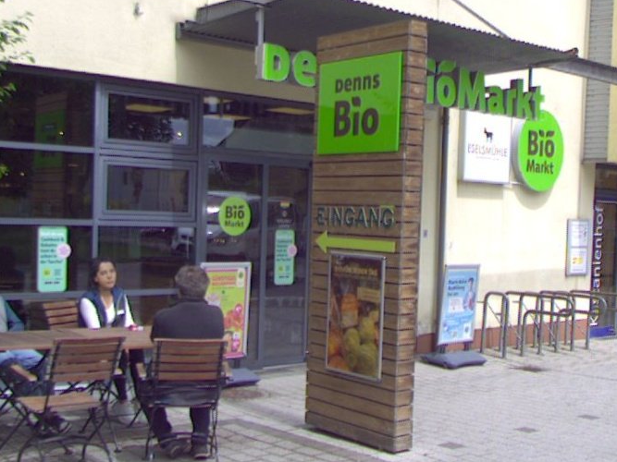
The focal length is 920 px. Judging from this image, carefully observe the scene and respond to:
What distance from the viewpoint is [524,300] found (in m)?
12.5

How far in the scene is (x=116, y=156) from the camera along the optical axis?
8736 millimetres

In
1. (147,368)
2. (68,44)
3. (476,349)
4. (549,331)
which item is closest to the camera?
(147,368)

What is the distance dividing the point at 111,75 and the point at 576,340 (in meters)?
7.84

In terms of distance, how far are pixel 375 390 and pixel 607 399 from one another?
126 inches

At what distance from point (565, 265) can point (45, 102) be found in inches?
320

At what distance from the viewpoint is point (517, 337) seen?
499 inches

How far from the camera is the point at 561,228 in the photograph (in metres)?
13.4

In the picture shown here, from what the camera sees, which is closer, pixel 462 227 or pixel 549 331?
pixel 462 227

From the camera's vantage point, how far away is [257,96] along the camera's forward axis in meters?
9.78

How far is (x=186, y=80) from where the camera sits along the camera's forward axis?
360 inches

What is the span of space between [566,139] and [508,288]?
2.48 metres

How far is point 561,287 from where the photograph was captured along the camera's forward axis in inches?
506

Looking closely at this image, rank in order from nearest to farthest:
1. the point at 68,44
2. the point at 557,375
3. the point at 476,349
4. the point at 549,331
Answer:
the point at 68,44 → the point at 557,375 → the point at 476,349 → the point at 549,331

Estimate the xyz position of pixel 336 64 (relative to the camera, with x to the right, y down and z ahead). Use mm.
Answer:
(215, -1220, 6999)

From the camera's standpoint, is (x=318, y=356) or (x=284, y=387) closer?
(x=318, y=356)

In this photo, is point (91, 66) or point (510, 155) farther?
point (510, 155)

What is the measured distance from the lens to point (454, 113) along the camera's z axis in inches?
460

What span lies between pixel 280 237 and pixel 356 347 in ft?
11.5

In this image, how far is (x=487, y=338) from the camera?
1220cm

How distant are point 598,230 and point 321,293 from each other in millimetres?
8440

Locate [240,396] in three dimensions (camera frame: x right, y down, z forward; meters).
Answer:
(-0.61, 1.47, 8.39)

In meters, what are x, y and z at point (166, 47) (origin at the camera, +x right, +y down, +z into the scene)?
(-1.37, -1.71, 9.00)
